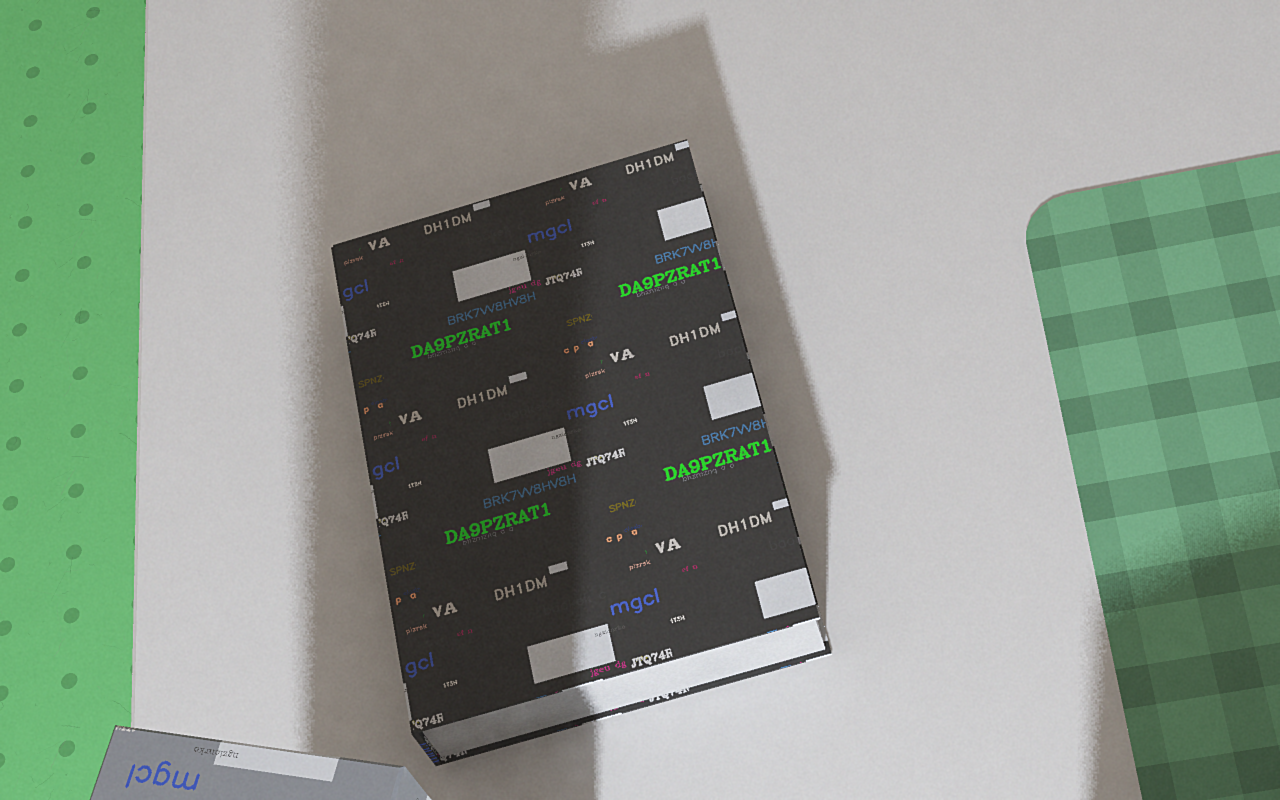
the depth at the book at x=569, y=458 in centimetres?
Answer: Roughly 74.6 centimeters.
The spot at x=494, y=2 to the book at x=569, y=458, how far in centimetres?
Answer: Roughly 22.0 centimeters.
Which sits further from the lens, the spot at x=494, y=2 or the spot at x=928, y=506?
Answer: The spot at x=494, y=2.
